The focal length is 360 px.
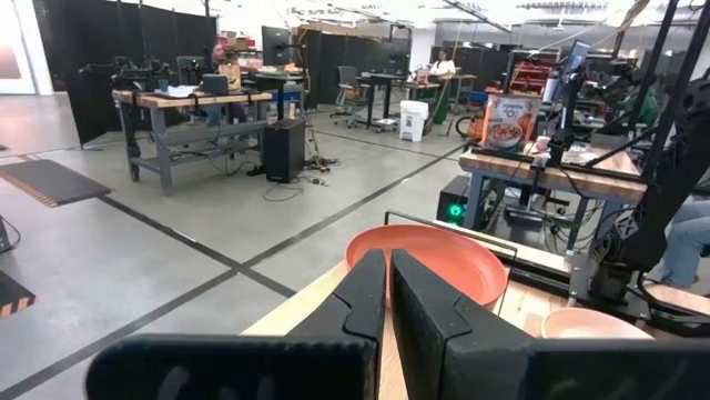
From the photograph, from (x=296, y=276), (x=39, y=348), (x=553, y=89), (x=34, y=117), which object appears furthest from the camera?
(x=34, y=117)

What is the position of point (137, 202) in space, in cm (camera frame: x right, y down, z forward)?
(-189.6, -0.4, 307.0)

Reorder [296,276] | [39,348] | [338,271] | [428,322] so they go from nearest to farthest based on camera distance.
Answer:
[428,322] < [338,271] < [39,348] < [296,276]

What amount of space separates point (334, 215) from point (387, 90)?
340.7 cm

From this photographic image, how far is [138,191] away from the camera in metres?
3.27

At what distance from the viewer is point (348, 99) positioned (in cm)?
603.9

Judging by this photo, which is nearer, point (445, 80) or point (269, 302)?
point (269, 302)

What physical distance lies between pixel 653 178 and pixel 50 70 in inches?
272.07

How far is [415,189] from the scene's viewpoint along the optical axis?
3.81m

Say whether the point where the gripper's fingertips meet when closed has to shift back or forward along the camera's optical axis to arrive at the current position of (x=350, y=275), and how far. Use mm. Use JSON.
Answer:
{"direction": "back", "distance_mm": 26}

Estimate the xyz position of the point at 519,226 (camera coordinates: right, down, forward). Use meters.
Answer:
(1.237, 0.174, 2.726)

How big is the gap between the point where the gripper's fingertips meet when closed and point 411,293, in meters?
0.03

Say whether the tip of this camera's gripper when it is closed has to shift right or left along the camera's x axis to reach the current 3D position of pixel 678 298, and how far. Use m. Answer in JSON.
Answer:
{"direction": "right", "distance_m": 0.619}

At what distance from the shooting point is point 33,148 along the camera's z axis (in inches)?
158.67

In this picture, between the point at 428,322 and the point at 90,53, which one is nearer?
the point at 428,322

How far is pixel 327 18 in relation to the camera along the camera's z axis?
5.50 m

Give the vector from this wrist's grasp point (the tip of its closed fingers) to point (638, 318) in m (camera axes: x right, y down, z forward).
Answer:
(0.482, 0.182, 0.512)

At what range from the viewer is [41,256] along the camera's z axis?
7.338ft

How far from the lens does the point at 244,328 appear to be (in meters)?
1.76

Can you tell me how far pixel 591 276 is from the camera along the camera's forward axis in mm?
733

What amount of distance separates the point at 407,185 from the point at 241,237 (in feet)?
6.51

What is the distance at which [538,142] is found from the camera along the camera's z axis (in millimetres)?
2052

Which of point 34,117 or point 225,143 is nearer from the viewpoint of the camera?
point 225,143

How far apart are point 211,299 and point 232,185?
1855 millimetres

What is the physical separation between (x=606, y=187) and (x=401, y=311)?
1.73 m

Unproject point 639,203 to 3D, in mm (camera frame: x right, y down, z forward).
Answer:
(476, 1, 599)

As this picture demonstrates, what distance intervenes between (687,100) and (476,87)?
5.49 m
